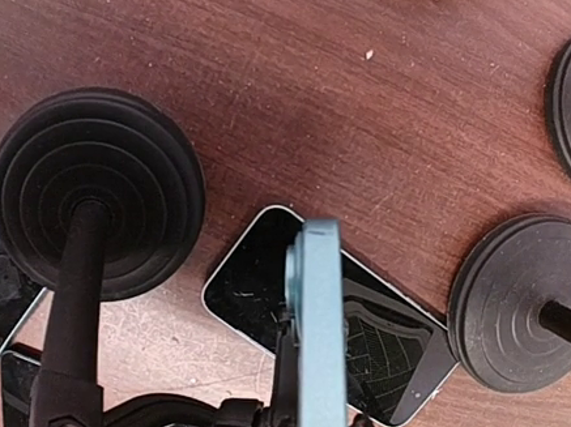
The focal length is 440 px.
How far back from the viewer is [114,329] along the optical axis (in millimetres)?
248

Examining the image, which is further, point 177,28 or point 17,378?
point 17,378

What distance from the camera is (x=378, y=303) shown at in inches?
9.33

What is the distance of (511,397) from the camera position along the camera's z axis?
25.3 centimetres

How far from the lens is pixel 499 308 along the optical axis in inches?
8.60

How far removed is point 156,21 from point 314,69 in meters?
0.09

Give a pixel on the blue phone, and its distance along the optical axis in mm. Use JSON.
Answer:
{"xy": [315, 328], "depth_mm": 86}

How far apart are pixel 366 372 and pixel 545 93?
19.5 centimetres

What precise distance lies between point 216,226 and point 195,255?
2.0 centimetres

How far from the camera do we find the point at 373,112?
22.9 centimetres

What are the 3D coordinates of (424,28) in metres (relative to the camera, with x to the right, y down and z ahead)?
(0.076, -0.102, 0.222)

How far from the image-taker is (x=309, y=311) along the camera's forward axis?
0.09m

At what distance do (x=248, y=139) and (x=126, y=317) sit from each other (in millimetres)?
127

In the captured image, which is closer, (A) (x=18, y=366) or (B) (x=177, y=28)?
(B) (x=177, y=28)

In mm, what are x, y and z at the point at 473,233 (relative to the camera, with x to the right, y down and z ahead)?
(107, 12, 237)

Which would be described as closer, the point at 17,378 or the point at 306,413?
the point at 306,413

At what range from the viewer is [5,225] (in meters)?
0.17

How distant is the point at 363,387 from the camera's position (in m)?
0.24
